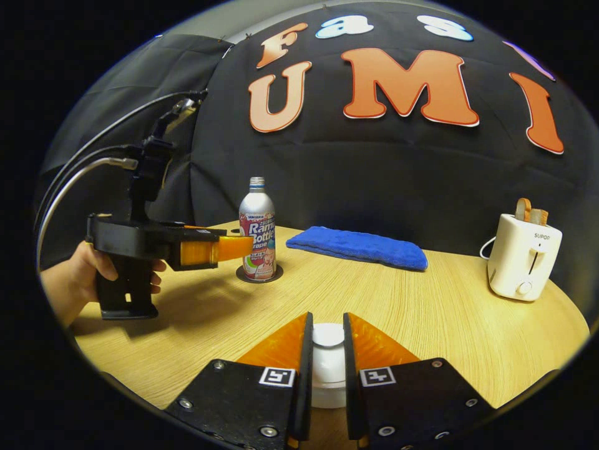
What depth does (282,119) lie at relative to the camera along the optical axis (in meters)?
0.596

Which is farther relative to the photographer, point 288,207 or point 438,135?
point 288,207

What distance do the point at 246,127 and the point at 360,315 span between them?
2.599ft

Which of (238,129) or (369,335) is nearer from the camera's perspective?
(369,335)

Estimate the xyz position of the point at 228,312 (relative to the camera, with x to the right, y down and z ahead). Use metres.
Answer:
(-0.106, 0.140, 0.249)

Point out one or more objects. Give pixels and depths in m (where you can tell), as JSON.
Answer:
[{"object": "teacup lid", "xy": [328, 335], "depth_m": 0.113}, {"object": "blue cloth", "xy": [357, 248], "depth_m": 0.462}, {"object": "white toaster", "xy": [521, 256]}, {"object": "wooden table", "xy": [423, 313], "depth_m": 0.223}, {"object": "dark round coaster", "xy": [242, 275], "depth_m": 0.368}]

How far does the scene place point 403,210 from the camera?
18.90 inches

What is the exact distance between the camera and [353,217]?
572 millimetres

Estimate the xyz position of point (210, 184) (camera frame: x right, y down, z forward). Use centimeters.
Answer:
(-43.7, -22.4, 88.5)

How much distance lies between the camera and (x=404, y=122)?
1.282ft

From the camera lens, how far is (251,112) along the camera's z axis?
654mm

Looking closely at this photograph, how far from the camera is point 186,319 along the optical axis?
0.726ft

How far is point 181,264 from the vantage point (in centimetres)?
17.9

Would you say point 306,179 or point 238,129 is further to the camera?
point 238,129

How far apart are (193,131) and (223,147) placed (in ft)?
0.935

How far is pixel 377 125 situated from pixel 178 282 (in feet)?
2.043

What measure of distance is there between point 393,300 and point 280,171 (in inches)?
22.37

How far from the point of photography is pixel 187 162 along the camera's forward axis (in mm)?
863
